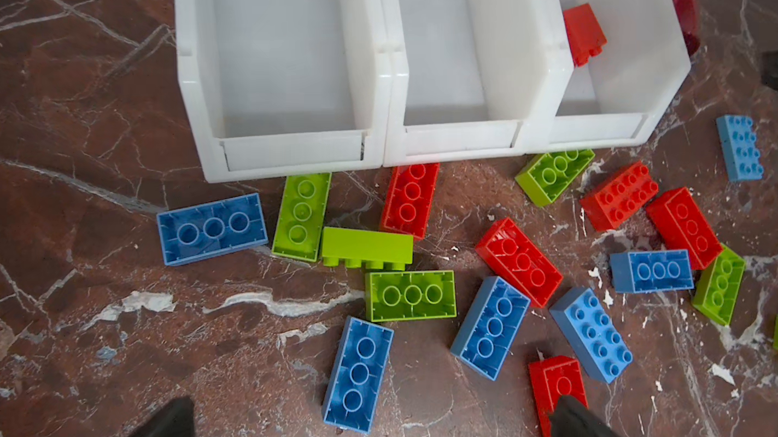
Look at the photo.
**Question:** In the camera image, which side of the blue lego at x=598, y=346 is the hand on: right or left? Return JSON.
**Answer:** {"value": "left"}

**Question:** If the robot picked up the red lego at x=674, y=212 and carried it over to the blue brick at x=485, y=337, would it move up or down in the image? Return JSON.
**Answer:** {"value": "down"}

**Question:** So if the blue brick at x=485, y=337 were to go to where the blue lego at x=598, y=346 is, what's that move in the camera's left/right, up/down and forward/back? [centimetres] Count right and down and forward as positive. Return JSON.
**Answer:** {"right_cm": 9.5, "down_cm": 1.3, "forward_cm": 1.9}

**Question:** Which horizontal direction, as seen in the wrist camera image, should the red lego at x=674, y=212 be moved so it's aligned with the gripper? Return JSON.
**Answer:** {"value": "left"}

